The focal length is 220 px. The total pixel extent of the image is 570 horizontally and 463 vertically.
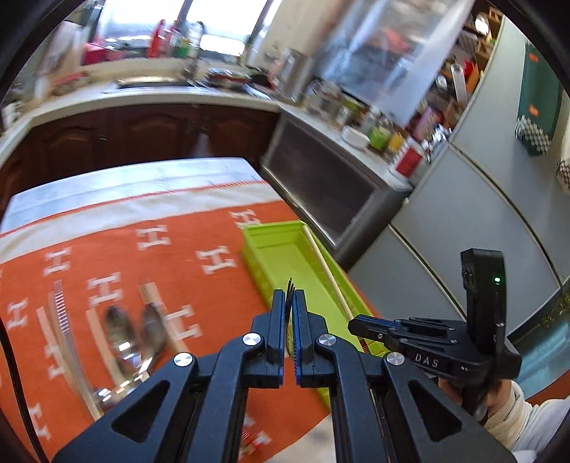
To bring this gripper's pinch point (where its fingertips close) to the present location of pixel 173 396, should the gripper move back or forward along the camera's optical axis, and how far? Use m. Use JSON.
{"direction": "back", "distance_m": 0.084}

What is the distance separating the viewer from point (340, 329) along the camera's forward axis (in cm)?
30.0

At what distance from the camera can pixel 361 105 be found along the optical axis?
0.830 m

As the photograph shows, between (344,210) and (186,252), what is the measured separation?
23.24 inches

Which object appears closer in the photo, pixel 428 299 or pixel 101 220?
pixel 101 220

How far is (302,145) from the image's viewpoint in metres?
0.838

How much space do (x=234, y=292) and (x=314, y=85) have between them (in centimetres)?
97.0

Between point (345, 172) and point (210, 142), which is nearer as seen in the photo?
point (345, 172)

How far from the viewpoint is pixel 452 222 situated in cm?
47.6

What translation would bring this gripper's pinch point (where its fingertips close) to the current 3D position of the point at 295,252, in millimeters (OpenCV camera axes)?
(20, -16, 254)

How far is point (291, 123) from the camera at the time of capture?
0.850m

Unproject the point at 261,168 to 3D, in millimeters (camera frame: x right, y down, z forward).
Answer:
(-113, -374, 1076)

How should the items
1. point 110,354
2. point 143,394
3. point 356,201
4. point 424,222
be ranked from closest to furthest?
point 143,394 < point 110,354 < point 424,222 < point 356,201

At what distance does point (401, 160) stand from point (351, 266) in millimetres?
466

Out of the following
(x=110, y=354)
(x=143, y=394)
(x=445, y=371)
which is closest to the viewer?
(x=143, y=394)

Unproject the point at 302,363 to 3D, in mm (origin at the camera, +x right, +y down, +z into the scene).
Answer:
(7, 44, 71)

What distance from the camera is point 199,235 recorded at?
1.099 ft

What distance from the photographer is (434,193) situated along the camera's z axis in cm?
50.4

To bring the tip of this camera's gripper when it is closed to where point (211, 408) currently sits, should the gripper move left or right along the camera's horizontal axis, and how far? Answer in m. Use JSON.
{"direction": "left", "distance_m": 0.019}

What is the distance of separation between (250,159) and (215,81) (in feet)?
1.477

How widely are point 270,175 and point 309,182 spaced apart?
0.783 ft

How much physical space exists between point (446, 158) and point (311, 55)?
806 millimetres

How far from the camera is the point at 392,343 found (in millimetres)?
152

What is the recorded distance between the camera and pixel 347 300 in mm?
311

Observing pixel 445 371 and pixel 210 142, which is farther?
pixel 210 142

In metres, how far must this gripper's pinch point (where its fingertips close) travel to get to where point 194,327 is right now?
0.164

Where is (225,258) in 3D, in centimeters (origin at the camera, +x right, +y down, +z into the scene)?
(-8.8, 2.5, 32.4)
